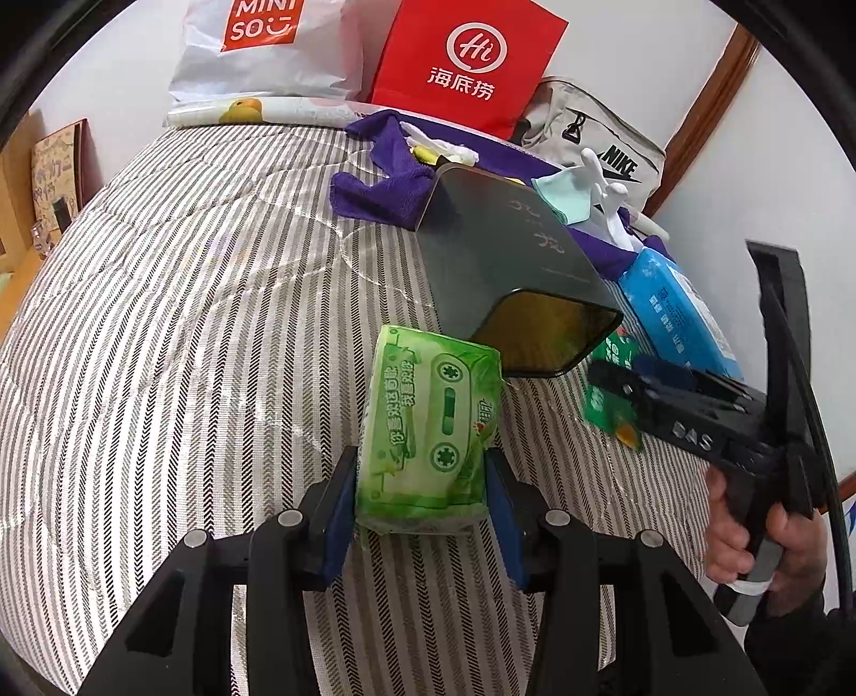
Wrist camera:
Q: To centre the blue tissue pack in the frame, would a right or left pan of the camera help?
A: Right
Q: To retreat from the blue tissue pack, should a gripper at the image's centre head right or left in the picture?
A: Left
